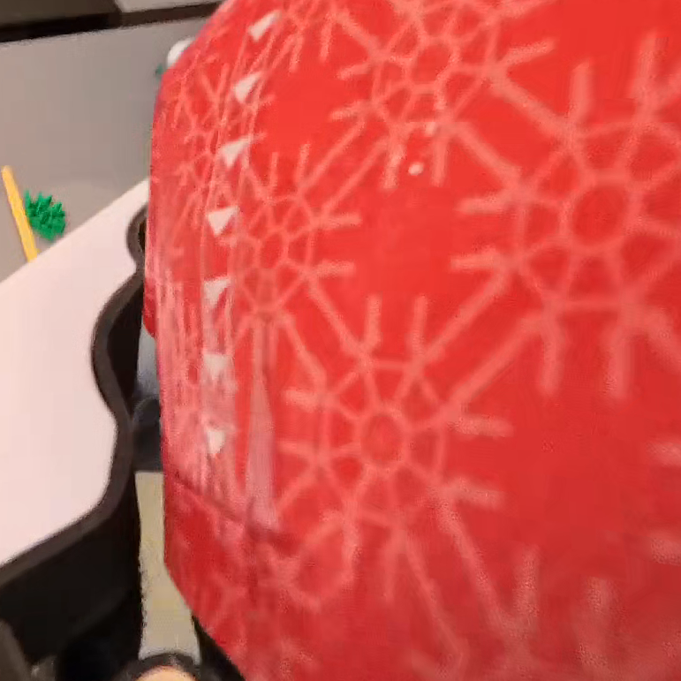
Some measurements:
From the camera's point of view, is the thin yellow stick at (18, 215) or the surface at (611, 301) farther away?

thin yellow stick at (18, 215)

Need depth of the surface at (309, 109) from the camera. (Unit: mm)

66

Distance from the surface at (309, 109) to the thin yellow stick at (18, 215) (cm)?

37.2

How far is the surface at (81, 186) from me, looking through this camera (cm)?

41.8

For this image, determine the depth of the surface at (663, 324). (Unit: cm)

4.6

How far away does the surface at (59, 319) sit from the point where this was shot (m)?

0.089

